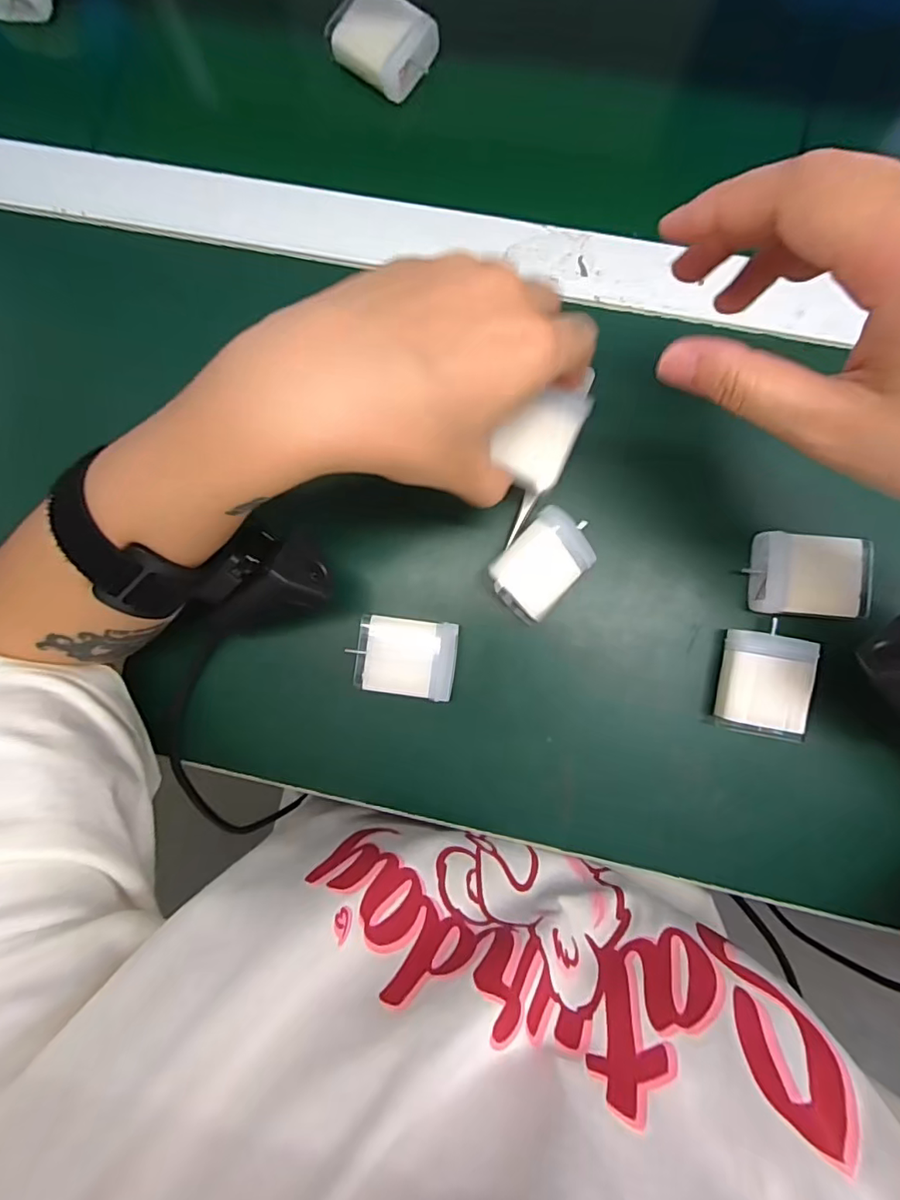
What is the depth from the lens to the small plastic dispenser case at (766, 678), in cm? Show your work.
Opposite edges: (774, 633), (757, 732)
Physical size parallel to the image plane ≈ 5.2 cm
Size in pixels = √((774 − 757)² + (732 − 633)²) = 100 px
Focal length ≈ 530 px
Distance = focal length × physical size ÷ size in pixels = 530 × 5.2 ÷ 100 = 27.6 cm
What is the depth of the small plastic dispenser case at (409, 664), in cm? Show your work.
Opposite edges: (345, 651), (455, 664)
Physical size parallel to the image plane ≈ 6.0 cm
Size in pixels = √((455 − 345)² + (664 − 651)²) = 111 px
Distance = focal length × physical size ÷ size in pixels = 530 × 6.0 ÷ 111 = 28.6 cm
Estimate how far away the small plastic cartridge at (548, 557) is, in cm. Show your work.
Opposite edges: (581, 524), (507, 606)
Physical size parallel to the image plane ≈ 5.6 cm
Size in pixels = √((581 − 507)² + (606 − 524)²) = 110 px
Distance = focal length × physical size ÷ size in pixels = 530 × 5.6 ÷ 110 = 27.0 cm
